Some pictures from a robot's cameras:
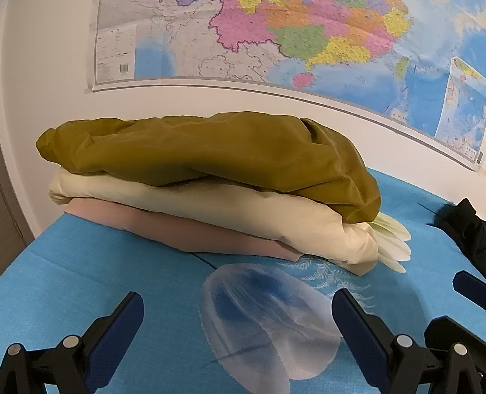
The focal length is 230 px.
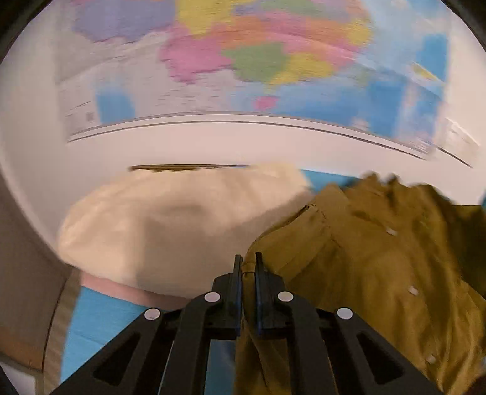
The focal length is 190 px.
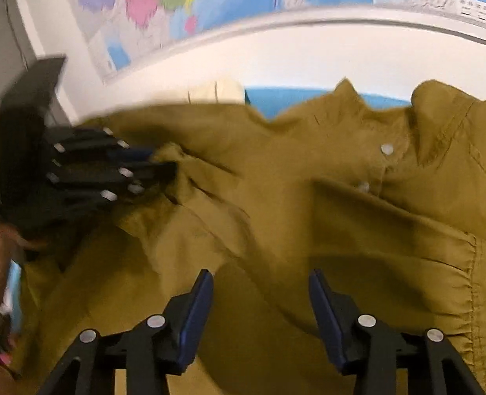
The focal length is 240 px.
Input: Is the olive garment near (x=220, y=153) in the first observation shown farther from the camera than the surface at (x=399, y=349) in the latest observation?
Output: Yes
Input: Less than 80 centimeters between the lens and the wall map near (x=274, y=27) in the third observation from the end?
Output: Yes
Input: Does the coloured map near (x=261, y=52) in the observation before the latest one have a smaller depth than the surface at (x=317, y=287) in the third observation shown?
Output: No
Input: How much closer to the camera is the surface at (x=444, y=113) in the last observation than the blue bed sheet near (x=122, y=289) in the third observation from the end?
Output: 4.6 centimeters
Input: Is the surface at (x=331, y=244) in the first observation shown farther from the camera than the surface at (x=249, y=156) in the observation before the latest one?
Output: No
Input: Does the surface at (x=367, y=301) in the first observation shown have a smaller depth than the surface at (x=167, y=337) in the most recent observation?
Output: No
